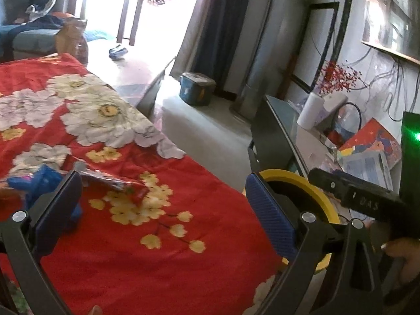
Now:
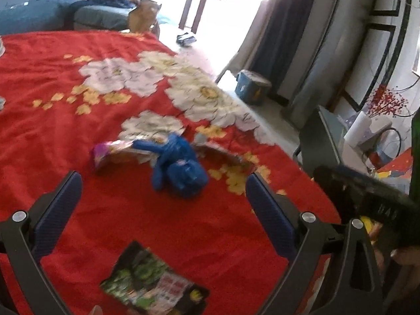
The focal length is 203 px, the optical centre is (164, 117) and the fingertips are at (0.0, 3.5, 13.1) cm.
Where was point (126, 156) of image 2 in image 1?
[9, 192]
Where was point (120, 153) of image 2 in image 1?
[0, 191]
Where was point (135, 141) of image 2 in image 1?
[9, 179]
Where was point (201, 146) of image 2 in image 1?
[81, 175]
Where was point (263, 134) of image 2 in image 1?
[169, 146]
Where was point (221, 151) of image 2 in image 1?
[100, 178]
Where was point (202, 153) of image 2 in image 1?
[84, 181]
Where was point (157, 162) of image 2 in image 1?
[26, 198]
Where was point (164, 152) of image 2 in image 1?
[30, 188]
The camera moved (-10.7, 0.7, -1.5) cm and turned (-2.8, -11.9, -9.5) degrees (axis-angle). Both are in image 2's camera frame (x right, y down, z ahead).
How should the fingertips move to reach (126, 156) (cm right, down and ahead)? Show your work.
In image 1: (9, 192)
Lens distortion: too large to triangulate
Estimated depth ≈ 21.3 cm
Right of the camera = (x - centre x) * depth / focal length = (126 - 164) * 21.3 / 203 = -4.0 cm
Down from the camera = (y - centre y) * depth / focal length = (156 - 117) * 21.3 / 203 = 4.1 cm
From the fingertips = (right, down, depth) - fingertips = (-4.0, 4.1, 21.3) - (0.0, 3.5, 13.1) = (-4.0, 0.6, 8.2) cm
Between the fingers? no
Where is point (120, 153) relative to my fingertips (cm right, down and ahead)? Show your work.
In image 1: (0, 191)
Lens distortion: too large to triangulate
Estimated depth ≈ 20.6 cm
Right of the camera = (x - centre x) * depth / focal length = (120 - 164) * 20.6 / 203 = -4.5 cm
Down from the camera = (y - centre y) * depth / focal length = (153 - 117) * 20.6 / 203 = 3.7 cm
From the fingertips = (right, down, depth) - fingertips = (-4.5, 3.7, 20.6) - (0.0, 3.5, 13.1) = (-4.5, 0.2, 7.5) cm
Between the fingers? no
